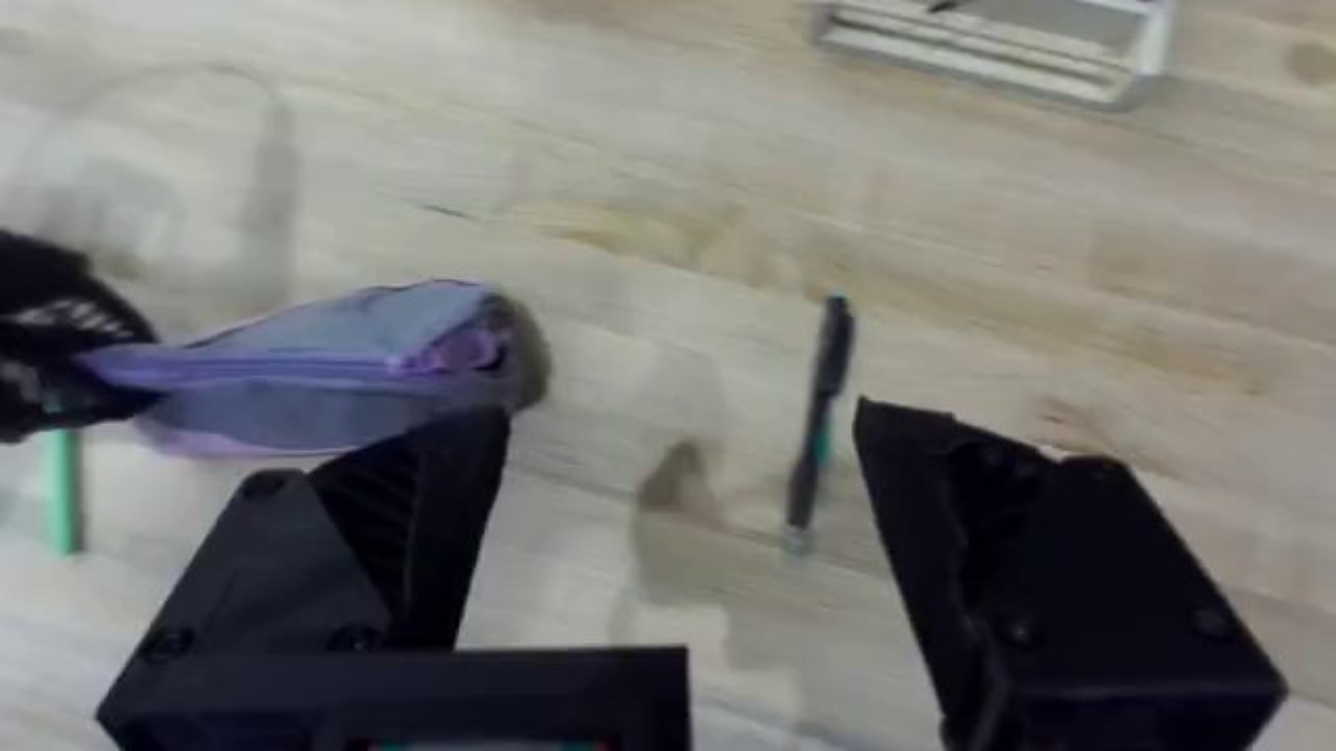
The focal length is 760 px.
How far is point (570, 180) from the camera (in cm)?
45.4
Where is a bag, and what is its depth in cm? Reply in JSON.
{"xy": [314, 374], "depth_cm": 34.9}
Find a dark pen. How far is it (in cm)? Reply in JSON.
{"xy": [821, 418], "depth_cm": 41.6}
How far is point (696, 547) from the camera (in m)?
0.414
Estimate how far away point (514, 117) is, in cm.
46.3
